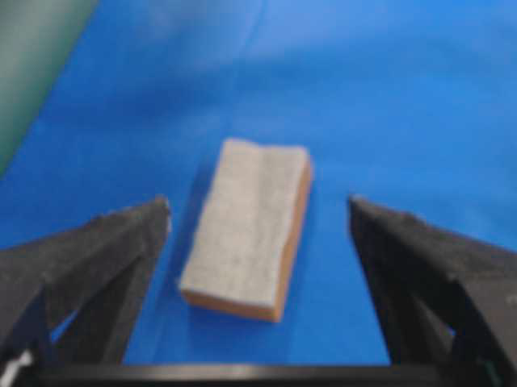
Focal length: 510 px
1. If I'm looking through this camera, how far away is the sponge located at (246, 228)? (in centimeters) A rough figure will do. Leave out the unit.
28
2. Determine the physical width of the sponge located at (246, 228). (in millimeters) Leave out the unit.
62
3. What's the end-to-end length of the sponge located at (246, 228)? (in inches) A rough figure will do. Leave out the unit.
4
